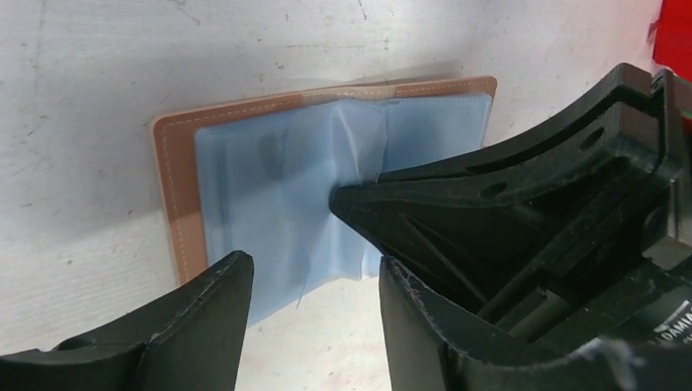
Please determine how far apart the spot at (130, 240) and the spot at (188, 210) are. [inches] 1.0 inches.
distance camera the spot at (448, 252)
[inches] 6.8 inches.
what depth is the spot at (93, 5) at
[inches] 4.8 inches.
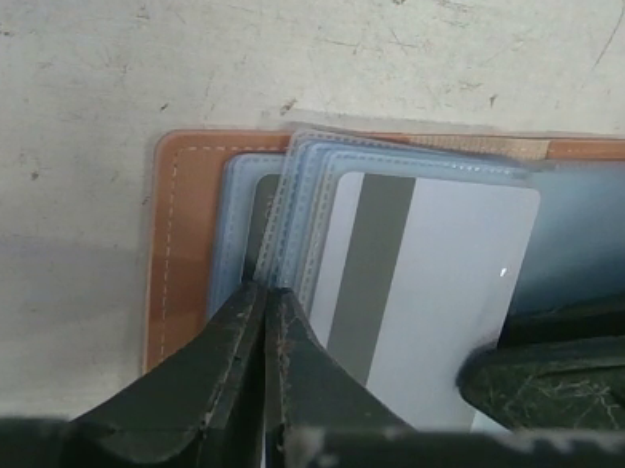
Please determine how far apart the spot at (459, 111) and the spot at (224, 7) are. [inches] 2.5 inches.
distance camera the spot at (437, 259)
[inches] 6.5 inches.
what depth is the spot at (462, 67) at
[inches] 6.3 inches.
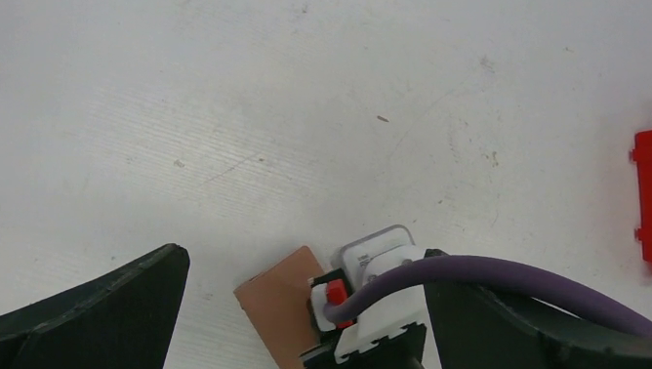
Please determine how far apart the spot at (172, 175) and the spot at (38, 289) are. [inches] 5.7 inches.
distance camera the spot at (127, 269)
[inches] 4.4 inches.
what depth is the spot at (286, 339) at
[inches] 14.2 inches.
